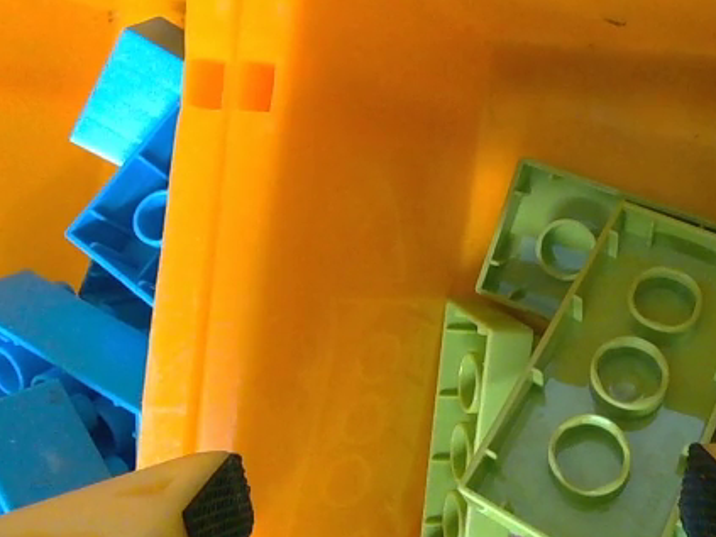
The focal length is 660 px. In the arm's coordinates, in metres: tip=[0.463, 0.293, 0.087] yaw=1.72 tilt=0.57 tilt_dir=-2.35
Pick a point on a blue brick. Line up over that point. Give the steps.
Blue brick: pixel (16, 451)
Going straight down, the gripper lands at: (513, 431)
Gap right in the picture: about -0.093 m
Gap up in the picture: about -0.006 m
Picture right, in the arm's axes = (cos(yaw), sin(yaw)) = (cos(1.72), sin(1.72)) = (-0.149, 0.989)
Picture up, in the arm's axes = (-sin(yaw), cos(yaw)) = (-0.989, -0.149)
Move = gap right * picture right + gap up * picture up = -0.093 * (-0.149, 0.989) + (-0.006) * (-0.989, -0.149) = (0.020, -0.091) m
Target = tip + move = (0.463, 0.293) + (0.020, -0.091) = (0.483, 0.202) m
Length of the move = sqrt(0.020^2 + (-0.091)^2) = 0.093 m
Lined up to begin with (within 0.02 m)? 0.093 >= 0.02, so no
